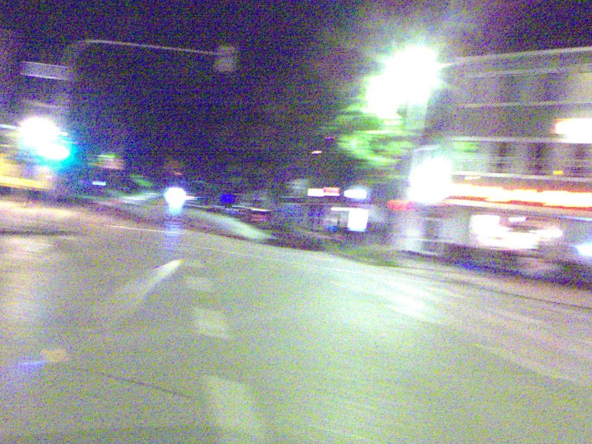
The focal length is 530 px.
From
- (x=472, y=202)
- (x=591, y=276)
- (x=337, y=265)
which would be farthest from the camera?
(x=472, y=202)

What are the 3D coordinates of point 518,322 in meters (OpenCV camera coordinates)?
(4.96, 2.17, 12.67)

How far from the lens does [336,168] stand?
25557 millimetres

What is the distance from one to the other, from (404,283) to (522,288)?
6326 millimetres

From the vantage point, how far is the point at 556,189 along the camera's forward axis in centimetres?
2508

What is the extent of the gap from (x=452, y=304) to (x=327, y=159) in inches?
511

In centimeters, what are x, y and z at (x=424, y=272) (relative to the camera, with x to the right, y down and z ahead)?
(524, 199, 2274)

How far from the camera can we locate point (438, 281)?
20.0 m

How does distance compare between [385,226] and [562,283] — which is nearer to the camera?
[562,283]

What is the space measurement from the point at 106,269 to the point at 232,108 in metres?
35.8

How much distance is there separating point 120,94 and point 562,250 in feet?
107

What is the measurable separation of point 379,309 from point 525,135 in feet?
60.2

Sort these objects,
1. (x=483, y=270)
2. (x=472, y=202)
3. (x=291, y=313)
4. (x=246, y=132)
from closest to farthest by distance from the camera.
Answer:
(x=291, y=313)
(x=472, y=202)
(x=483, y=270)
(x=246, y=132)

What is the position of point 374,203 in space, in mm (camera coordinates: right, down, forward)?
(5416, -1282, 38556)

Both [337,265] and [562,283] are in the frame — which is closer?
[337,265]

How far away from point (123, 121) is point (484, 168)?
28448mm

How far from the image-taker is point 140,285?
8745 mm

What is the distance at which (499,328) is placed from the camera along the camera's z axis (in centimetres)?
1117

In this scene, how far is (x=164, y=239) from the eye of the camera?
1923 cm

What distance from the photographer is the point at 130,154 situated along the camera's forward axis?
49793 millimetres

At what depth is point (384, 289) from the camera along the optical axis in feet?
48.7

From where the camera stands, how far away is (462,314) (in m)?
12.4

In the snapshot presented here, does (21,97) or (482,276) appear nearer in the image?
(482,276)
